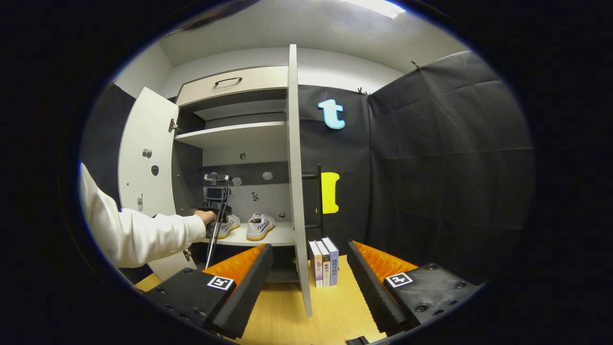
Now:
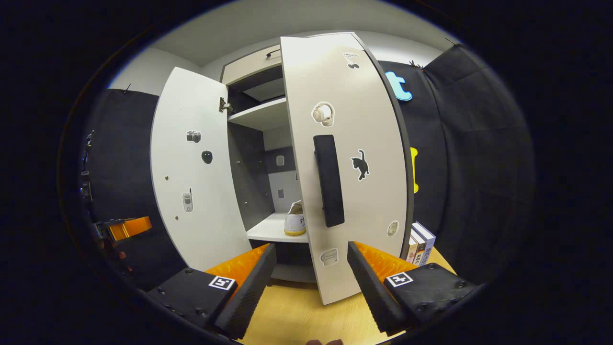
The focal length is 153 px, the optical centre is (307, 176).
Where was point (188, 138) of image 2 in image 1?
[143, 154]
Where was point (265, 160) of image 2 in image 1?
[201, 175]
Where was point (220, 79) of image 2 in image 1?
[174, 101]
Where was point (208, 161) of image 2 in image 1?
[155, 173]
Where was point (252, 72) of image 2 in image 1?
[200, 98]
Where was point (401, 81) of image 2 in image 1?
[339, 109]
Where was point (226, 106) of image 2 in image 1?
[174, 127]
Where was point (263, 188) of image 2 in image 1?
[197, 197]
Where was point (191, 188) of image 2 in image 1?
[142, 193]
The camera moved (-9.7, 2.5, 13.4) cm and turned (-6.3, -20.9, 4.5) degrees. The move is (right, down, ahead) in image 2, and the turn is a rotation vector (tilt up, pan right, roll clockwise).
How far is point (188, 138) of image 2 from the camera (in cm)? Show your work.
Match in image 1: (143, 154)
Lens distortion: too large to triangulate
Depth by eye ≈ 28.0 cm
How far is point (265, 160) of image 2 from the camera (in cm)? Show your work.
Match in image 1: (201, 175)
Lens distortion: too large to triangulate
Depth by eye ≈ 69.4 cm
